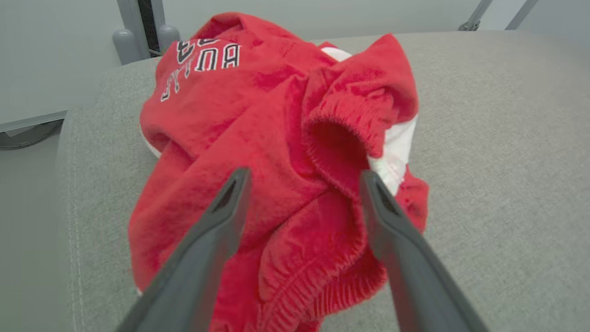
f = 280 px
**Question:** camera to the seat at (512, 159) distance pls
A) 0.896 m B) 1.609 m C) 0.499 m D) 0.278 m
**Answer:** D) 0.278 m

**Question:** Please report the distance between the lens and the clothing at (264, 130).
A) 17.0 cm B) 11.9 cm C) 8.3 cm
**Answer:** B) 11.9 cm

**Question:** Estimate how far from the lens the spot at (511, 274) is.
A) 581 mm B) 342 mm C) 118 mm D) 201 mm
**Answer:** D) 201 mm

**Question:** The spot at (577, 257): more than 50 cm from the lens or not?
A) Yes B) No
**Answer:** B) No

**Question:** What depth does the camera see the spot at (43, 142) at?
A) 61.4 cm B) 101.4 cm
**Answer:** A) 61.4 cm

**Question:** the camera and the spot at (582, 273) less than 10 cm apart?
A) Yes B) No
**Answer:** B) No

